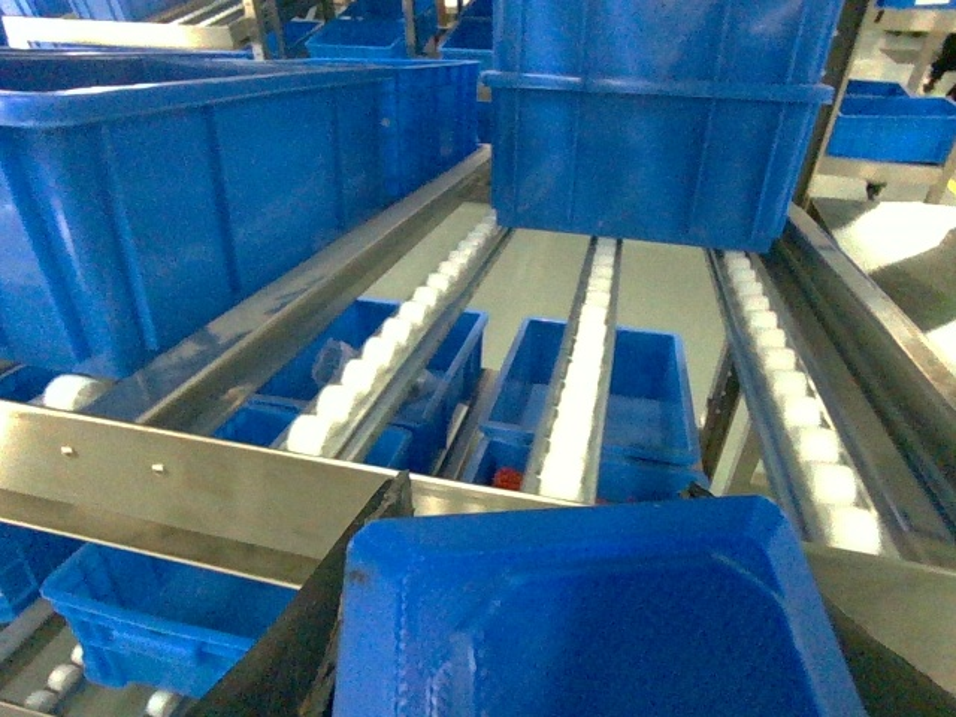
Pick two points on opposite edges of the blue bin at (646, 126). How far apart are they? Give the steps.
Real span ≈ 32.4 cm
Edge pixels: (493, 126), (813, 126)
Apparent span = 813 − 493 = 320 px
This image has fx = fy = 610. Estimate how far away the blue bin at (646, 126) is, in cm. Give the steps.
Depth = focal length × real span ÷ apparent span = 610 × 32.4 ÷ 320 = 61.8 cm
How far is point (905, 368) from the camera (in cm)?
40.9
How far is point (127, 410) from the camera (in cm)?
33.2
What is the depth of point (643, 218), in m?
0.673
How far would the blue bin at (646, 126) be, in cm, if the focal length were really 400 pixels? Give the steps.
Depth = focal length × real span ÷ apparent span = 400 × 32.4 ÷ 320 = 40.5 cm
